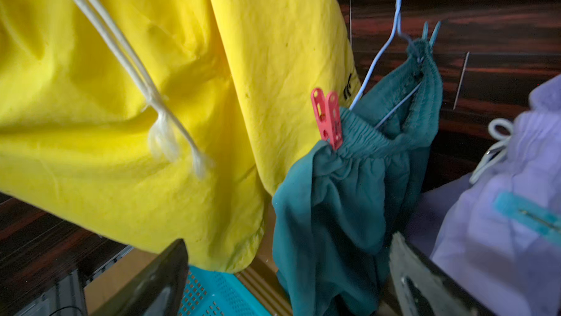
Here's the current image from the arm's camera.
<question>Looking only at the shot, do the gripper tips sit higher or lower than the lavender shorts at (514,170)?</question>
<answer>lower</answer>
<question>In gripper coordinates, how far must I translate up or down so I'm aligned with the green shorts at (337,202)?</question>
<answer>74 mm down</answer>
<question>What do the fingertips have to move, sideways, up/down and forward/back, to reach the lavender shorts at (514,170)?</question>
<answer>146 mm to the right; 6 mm up; 47 mm forward</answer>
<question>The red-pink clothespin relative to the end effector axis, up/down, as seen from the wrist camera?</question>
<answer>14 mm up</answer>
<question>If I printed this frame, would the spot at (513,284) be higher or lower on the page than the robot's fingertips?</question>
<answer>lower</answer>
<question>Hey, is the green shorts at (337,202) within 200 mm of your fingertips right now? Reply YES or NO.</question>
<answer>YES</answer>
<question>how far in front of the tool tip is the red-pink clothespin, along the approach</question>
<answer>roughly 103 mm</answer>
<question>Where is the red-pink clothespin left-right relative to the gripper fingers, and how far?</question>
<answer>36 mm to the right</answer>
